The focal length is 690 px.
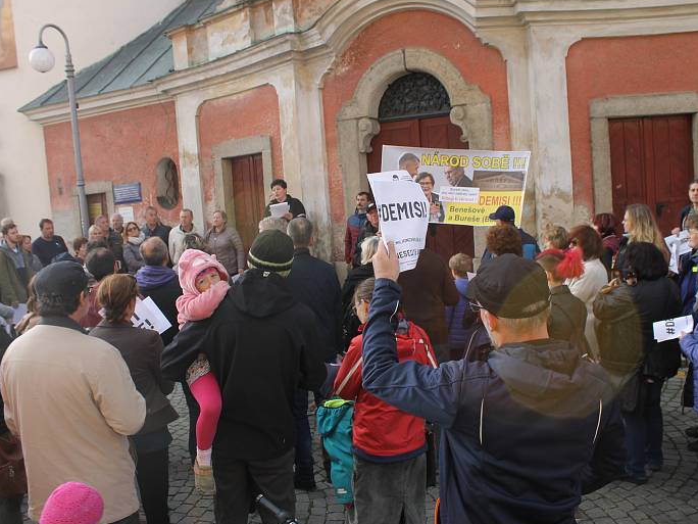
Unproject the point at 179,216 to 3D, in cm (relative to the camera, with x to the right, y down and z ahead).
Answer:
(-350, -95, 1434)

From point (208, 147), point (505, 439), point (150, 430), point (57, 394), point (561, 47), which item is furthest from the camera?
point (208, 147)

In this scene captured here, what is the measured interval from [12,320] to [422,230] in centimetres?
655

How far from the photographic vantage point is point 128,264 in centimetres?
1036

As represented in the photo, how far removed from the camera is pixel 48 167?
1670 centimetres

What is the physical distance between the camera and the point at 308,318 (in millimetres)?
3570

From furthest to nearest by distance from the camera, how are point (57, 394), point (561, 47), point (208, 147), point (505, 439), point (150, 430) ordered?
point (208, 147), point (561, 47), point (150, 430), point (57, 394), point (505, 439)

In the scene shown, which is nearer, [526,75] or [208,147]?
[526,75]

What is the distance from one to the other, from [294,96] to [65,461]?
8576 mm

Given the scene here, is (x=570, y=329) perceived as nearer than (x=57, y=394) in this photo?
No

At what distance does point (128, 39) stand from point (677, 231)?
47.1 feet

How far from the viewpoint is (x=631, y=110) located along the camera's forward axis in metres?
9.23

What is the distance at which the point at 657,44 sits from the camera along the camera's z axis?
29.8 feet

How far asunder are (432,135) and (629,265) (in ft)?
19.3

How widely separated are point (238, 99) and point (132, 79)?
4.06 m

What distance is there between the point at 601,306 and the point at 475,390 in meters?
3.11

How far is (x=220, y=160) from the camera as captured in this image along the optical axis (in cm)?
1273

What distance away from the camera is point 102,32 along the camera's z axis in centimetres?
1721

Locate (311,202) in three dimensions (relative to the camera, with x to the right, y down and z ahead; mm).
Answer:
(-594, -944, 11075)

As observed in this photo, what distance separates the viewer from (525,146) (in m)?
9.33

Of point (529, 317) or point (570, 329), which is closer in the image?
point (529, 317)

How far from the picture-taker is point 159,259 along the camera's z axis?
17.4 ft

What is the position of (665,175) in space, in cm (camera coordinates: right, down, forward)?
(437, -120, 951)
